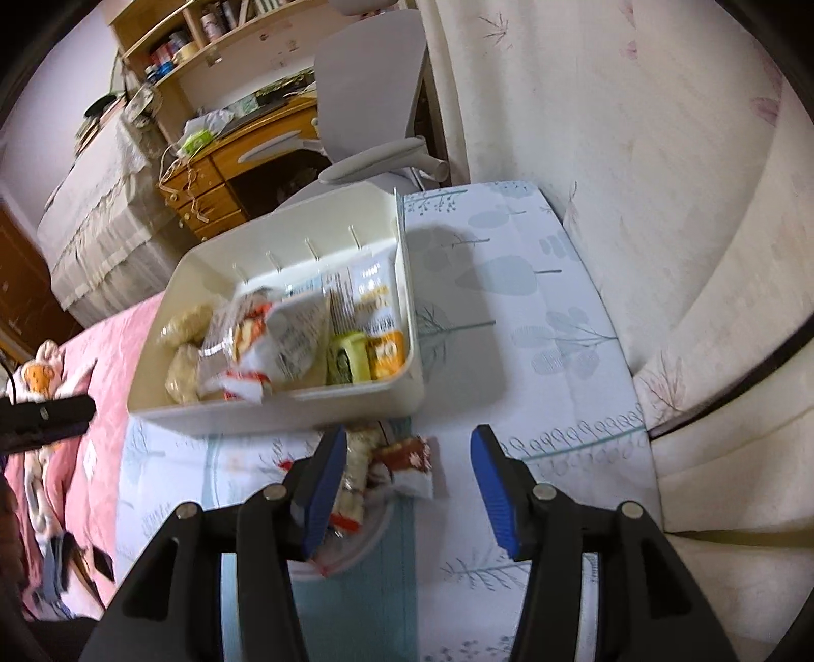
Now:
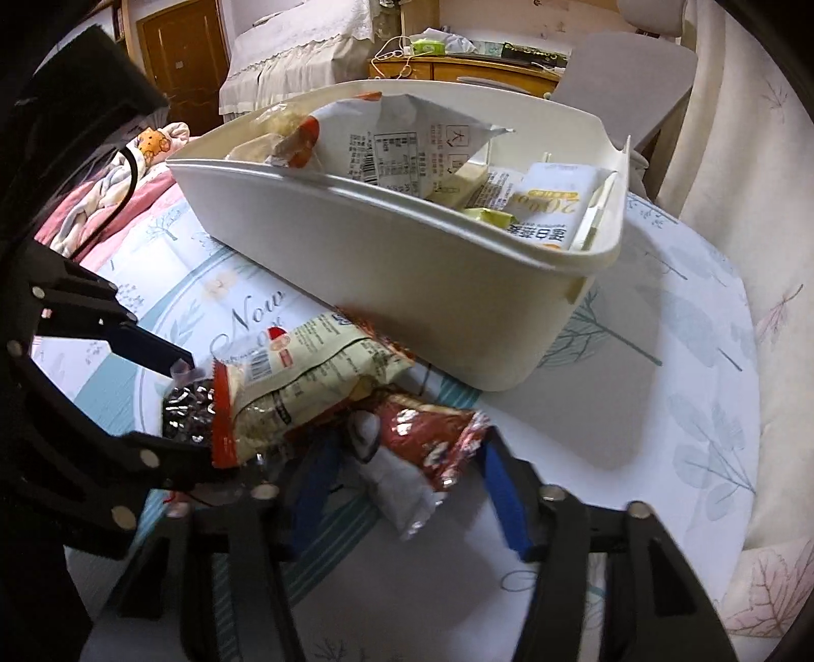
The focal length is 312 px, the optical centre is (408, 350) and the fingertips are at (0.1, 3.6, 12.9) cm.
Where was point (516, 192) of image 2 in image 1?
[354, 302]
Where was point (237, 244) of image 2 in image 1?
[219, 430]
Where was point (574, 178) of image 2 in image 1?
[380, 274]
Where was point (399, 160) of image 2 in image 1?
[293, 343]
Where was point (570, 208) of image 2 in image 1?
[387, 300]
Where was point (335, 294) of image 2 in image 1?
[309, 422]
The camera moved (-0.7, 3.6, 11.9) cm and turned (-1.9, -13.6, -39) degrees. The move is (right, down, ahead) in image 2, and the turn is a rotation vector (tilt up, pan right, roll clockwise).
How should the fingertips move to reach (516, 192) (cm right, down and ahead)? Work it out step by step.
Same point in image 1: (354, 302)
Lens distortion: too large to triangulate
Depth by eye ≈ 14.8 cm
Right of the camera ≈ 5.9 cm
Down from the camera ≈ -8.7 cm
Offset = (right, down, depth) - fingertips = (5.9, -8.7, 14.8) - (0.1, 3.6, 12.9) = (5.8, -12.3, 1.9) cm
Is that point where the fingertips would close? no
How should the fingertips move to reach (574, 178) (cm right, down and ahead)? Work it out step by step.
Same point in image 1: (380, 274)
Lens distortion: too large to triangulate
Depth by eye ≈ 13.0 cm
Right of the camera ≈ 8.8 cm
Down from the camera ≈ -9.1 cm
Offset = (right, down, depth) - fingertips = (8.8, -9.1, 13.0) - (0.1, 3.6, 12.9) = (8.7, -12.7, 0.1) cm
Is that point where the fingertips would close? no
